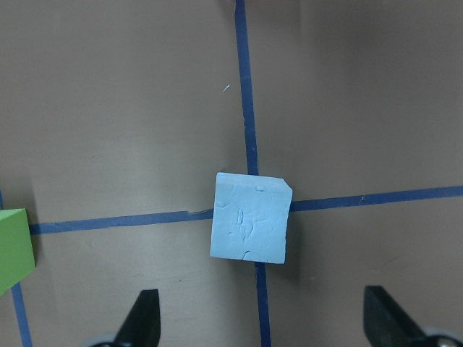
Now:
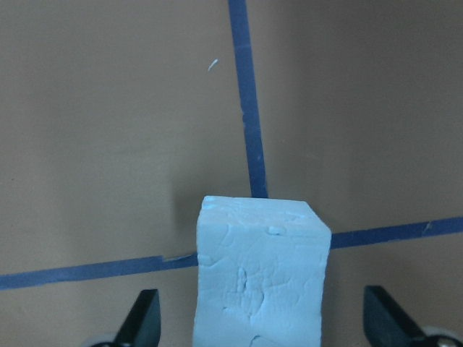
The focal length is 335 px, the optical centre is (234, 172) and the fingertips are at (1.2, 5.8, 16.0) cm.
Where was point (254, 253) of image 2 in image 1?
[248, 201]
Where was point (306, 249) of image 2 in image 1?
[278, 200]
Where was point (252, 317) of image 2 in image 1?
[245, 239]
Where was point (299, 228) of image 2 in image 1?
[275, 187]
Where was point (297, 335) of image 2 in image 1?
[271, 251]
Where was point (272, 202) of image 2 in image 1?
[260, 177]
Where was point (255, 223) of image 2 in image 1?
[249, 184]
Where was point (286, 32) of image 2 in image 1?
[273, 69]
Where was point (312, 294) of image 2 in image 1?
[280, 227]
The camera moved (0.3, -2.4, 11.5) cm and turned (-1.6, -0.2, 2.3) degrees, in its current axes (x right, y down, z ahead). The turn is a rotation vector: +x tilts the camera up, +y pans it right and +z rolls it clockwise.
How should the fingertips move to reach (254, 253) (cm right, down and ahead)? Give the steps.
Same point in image 1: (248, 201)
Lens distortion: small
Without the rotation = (248, 201) rotated by (1.6, 0.2, -2.3) degrees = (250, 191)
Disparity in y = 191 - 253 = -62 px
Pixels from centre = 191 - 172 = 19 px
Depth = (focal length * move down - pixels from centre * move ahead) / disparity = (335 * (-2.4) - 19 * 11.5) / (-62) = (-804 - 218.5) / (-62) = -1022.5 / (-62) = 16.5 cm
Right of the camera = (x - centre x) * depth / focal length = (254 - 234) * 16.5 / 335 = 1.0 cm
Down from the camera = (y - centre y) * depth / focal length = (253 - 172) * 16.5 / 335 = 4.0 cm
From the fingertips = (right, down, depth) - fingertips = (1.0, 4.0, 16.5) - (1.2, 5.8, 16.0) = (-0.2, -1.8, 0.5) cm
Between the fingers? maybe
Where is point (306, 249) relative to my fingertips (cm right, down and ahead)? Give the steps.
Same point in image 1: (278, 200)
Lens distortion: small
Without the rotation = (278, 200) rotated by (1.6, 0.2, -2.3) degrees = (280, 189)
Disparity in y = 189 - 249 = -60 px
Pixels from centre = 189 - 172 = 17 px
Depth = (focal length * move down - pixels from centre * move ahead) / disparity = (335 * (-2.4) - 17 * 11.5) / (-60) = (-804 - 195.5) / (-60) = -999.5 / (-60) = 16.7 cm
Right of the camera = (x - centre x) * depth / focal length = (306 - 234) * 16.7 / 335 = 3.6 cm
Down from the camera = (y - centre y) * depth / focal length = (249 - 172) * 16.7 / 335 = 3.8 cm
From the fingertips = (right, down, depth) - fingertips = (3.6, 3.8, 16.7) - (1.2, 5.8, 16.0) = (2.4, -2.0, 0.7) cm
Between the fingers? no
